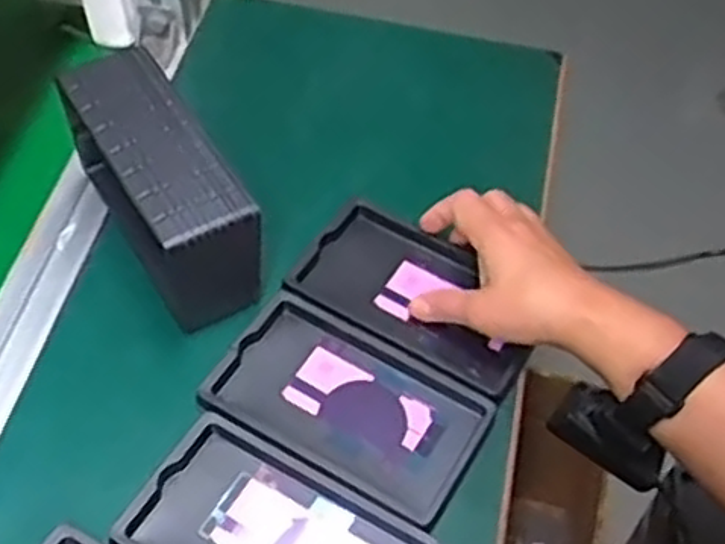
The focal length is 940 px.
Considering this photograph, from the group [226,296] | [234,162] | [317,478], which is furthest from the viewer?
[234,162]

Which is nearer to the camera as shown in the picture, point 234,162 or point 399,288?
point 399,288

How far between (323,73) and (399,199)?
11.5 cm

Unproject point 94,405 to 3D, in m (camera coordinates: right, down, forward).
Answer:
(-0.163, 0.081, 0.579)

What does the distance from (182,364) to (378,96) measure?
0.284 m

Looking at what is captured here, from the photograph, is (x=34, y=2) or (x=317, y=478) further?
(x=34, y=2)

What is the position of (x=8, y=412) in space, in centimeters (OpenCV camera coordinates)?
(-21.1, 8.4, 56.9)

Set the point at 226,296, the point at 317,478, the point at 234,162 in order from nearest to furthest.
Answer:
the point at 317,478 < the point at 226,296 < the point at 234,162

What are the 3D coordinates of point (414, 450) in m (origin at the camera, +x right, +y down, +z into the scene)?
(0.031, 0.107, 0.558)

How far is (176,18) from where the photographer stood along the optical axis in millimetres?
737

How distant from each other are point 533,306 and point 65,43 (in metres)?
0.485

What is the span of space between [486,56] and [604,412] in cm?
34.5

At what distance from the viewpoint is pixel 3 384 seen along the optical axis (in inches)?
22.72

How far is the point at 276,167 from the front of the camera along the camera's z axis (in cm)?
71.5

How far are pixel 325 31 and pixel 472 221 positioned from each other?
0.814 feet

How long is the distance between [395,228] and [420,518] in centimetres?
21.4

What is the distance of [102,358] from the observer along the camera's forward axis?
597mm

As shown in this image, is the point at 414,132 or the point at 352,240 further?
the point at 414,132

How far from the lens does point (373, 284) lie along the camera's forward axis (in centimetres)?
62.8

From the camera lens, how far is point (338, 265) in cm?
63.3

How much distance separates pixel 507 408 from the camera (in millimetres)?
574

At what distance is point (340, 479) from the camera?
1.752 feet

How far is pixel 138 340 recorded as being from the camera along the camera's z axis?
1.975ft
